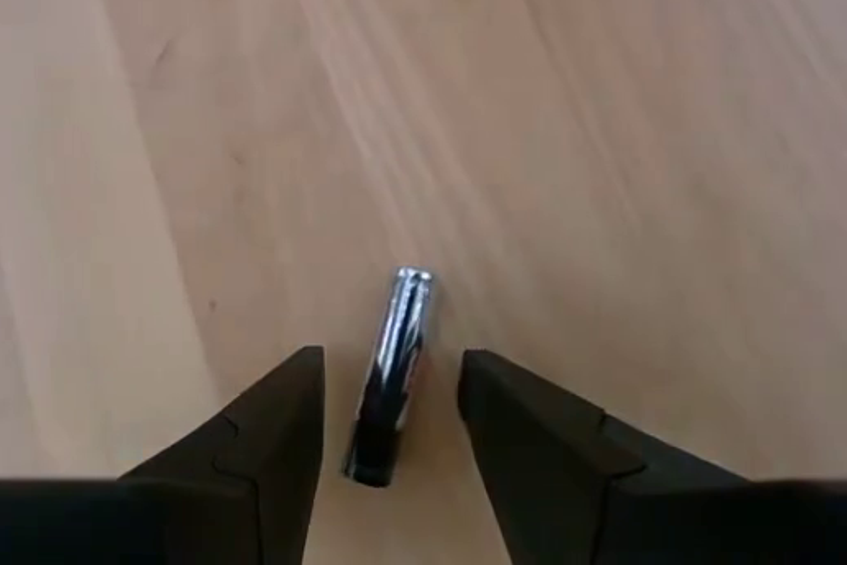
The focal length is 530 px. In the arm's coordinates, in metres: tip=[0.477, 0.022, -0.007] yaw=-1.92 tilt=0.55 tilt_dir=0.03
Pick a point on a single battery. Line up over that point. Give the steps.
Single battery: at (389, 376)
Spot straight below the gripper: (406, 367)
Gap right in the image ~ -0.001 m
Gap up in the image ~ -0.001 m
Image right, in the arm's axes = (cos(yaw), sin(yaw)) = (cos(-1.92), sin(-1.92)) = (-0.342, -0.940)
Image up, in the arm's axes = (-sin(yaw), cos(yaw)) = (0.940, -0.342)
Move = gap right * image right + gap up * image up = -0.001 * (-0.342, -0.940) + (-0.001) * (0.940, -0.342) = (-0.001, 0.001) m
New position = tip + move = (0.477, 0.022) + (-0.001, 0.001) = (0.476, 0.023) m
Length of the move = sqrt((-0.001)**2 + 0.001**2) = 0.001 m
Lined up already (within 0.02 m)? 0.001 < 0.02, so yes
